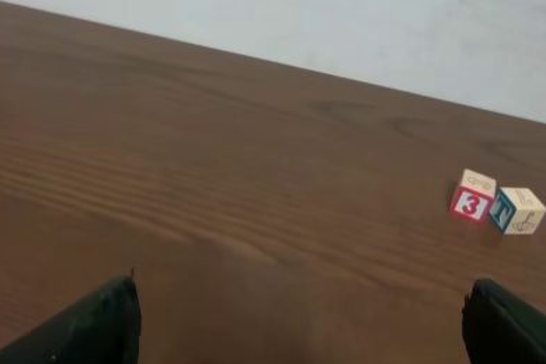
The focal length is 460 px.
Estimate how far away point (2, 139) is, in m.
0.382
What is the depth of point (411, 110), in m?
0.569
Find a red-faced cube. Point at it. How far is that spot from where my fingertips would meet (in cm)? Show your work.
Where the fingertips would meet: pixel (299, 301), depth ≈ 9.5 cm
Red-faced cube: pixel (476, 189), depth ≈ 39.1 cm
Ahead = object depth - fingertip depth = 39.1 - 9.5 = 29.6 cm
Right of the fingertips ≈ 14.9 cm
Down from the fingertips ≈ 0.8 cm
Distance = √(ahead² + right² + down²) = √(29.6² + 14.9² + 0.8²) = 33.1 cm
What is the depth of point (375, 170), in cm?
44.2
